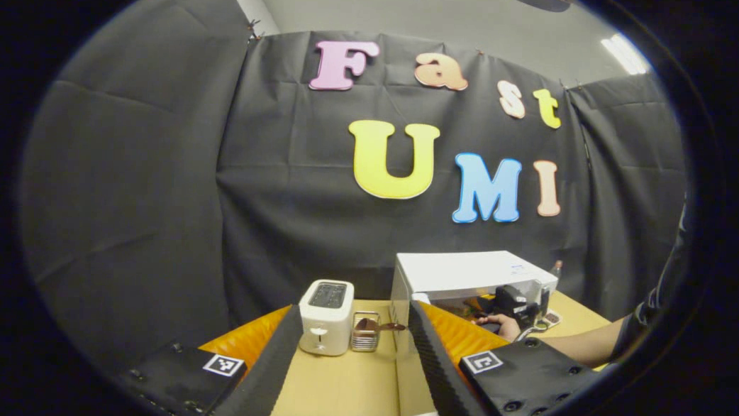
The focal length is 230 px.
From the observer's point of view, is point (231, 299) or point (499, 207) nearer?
point (231, 299)

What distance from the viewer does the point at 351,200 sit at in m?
0.806

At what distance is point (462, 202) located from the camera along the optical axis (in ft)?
2.916

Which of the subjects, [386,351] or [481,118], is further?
[481,118]

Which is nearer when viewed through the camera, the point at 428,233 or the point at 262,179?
the point at 262,179

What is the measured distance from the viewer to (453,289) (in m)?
0.449

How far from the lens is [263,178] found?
0.743 metres

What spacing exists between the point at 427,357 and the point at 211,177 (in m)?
0.816

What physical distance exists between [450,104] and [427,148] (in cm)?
28.6

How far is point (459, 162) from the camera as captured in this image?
2.870 ft

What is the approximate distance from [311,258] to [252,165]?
1.466ft

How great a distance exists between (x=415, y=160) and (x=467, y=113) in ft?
1.237

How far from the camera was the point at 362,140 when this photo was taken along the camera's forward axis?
32.23 inches

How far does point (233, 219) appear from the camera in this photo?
72.8 centimetres

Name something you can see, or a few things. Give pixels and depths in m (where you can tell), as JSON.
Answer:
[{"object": "desk", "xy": [338, 399]}, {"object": "open door", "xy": [404, 371], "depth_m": 0.385}]

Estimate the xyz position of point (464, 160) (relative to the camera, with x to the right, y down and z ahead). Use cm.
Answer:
(40.5, -22.3, 88.0)

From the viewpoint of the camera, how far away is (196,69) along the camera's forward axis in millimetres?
443

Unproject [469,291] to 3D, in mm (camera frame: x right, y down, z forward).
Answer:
(233, 215, 452)
